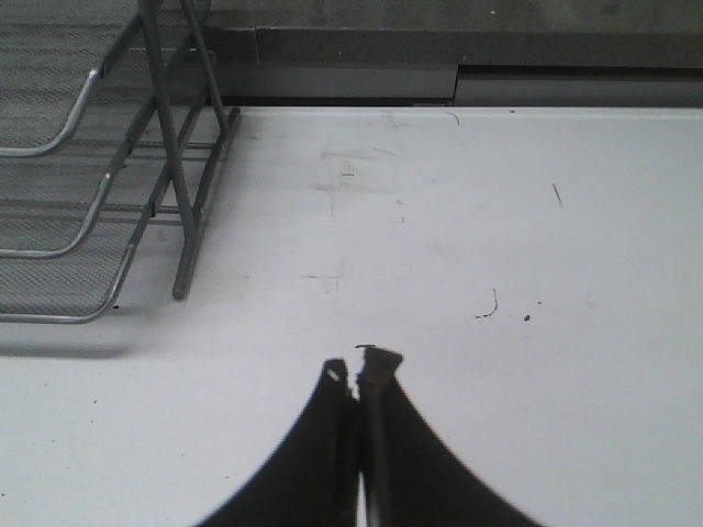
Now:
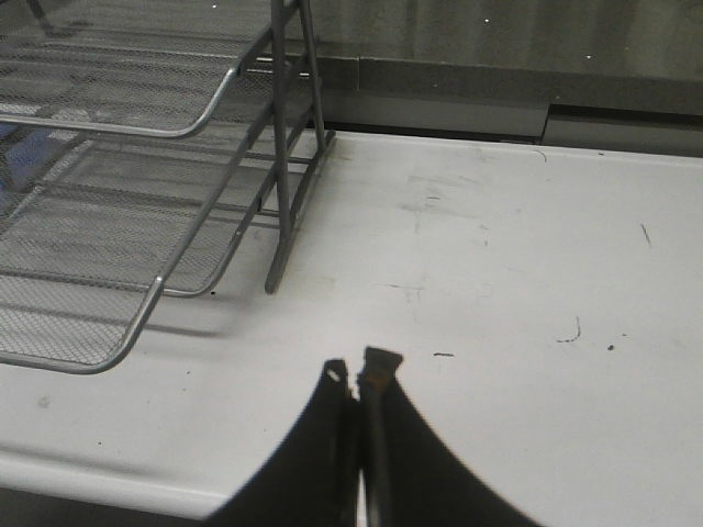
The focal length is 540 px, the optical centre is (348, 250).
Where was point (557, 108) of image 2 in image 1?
[465, 68]
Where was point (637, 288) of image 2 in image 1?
[550, 252]
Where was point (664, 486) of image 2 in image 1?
[581, 456]
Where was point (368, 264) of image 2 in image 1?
[283, 255]
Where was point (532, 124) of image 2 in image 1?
[443, 85]
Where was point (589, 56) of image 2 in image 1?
[493, 12]
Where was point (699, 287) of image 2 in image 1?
[607, 244]
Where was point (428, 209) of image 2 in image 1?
[343, 187]
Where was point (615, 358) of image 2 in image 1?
[531, 328]
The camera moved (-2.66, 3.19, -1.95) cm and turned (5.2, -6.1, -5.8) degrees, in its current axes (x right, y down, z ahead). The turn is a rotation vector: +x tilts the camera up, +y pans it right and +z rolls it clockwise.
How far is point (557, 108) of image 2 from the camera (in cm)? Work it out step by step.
Same point in image 1: (465, 68)
Lens distortion: small
With the camera's turn undone = (465, 68) rotated by (-5.2, 6.1, 5.8) degrees = (539, 132)
Disparity in y = 132 − 108 = 24 px
Pixels from centre = 132 − 250 = -118 px
Depth = (focal length × move down − pixels from centre × move ahead) / disparity = (540 × 3.19 − (-118) × (-1.95)) / 24 = (1722.6 − 230.1) / 24 = 1492.5 / 24 = 62.2 cm
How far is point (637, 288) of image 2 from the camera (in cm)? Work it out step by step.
Same point in image 1: (550, 252)
Lens distortion: small
With the camera's turn undone = (550, 252) rotated by (-5.2, 6.1, 5.8) degrees = (616, 327)
Disparity in y = 327 − 288 = 39 px
Pixels from centre = 327 − 250 = 77 px
Depth = (focal length × move down − pixels from centre × move ahead) / disparity = (540 × 3.19 − 77 × (-1.95)) / 39 = (1722.6 − (-150.15)) / 39 = 1872.75 / 39 = 48.0 cm
